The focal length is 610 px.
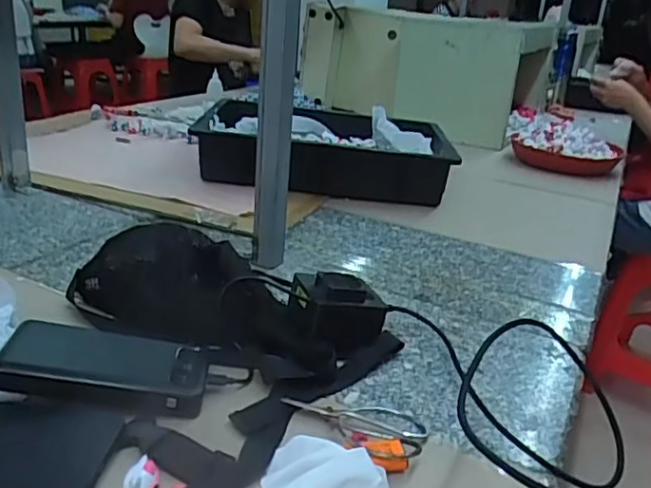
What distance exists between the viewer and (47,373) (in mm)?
457

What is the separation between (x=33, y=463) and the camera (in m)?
0.413

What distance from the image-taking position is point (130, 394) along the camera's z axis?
46.2cm

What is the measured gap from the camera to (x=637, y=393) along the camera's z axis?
5.880 feet

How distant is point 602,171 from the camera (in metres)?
1.379

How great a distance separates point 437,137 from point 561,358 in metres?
0.612

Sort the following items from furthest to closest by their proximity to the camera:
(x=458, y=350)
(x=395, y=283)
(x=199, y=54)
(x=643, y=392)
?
(x=199, y=54) > (x=643, y=392) > (x=395, y=283) > (x=458, y=350)

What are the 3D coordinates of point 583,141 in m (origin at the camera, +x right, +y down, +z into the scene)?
(0.605, -0.239, 1.425)

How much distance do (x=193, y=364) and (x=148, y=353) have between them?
1.48 inches

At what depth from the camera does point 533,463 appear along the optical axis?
18.15 inches

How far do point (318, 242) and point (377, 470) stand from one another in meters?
0.493

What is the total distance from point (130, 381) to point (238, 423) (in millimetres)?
89

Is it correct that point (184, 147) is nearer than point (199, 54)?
Yes

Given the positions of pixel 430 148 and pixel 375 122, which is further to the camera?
pixel 375 122

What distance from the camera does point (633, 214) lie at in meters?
1.675

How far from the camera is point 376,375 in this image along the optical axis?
0.554m

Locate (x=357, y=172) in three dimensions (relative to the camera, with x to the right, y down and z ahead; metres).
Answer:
(0.055, -0.121, 1.027)

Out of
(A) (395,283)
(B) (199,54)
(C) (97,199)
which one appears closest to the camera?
(A) (395,283)

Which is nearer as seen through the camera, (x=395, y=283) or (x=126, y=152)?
(x=395, y=283)

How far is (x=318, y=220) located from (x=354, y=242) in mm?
94

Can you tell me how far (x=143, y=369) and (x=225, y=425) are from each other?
0.262 ft

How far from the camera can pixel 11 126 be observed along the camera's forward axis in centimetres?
95.2

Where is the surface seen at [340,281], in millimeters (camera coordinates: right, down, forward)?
(15, 36, 587)
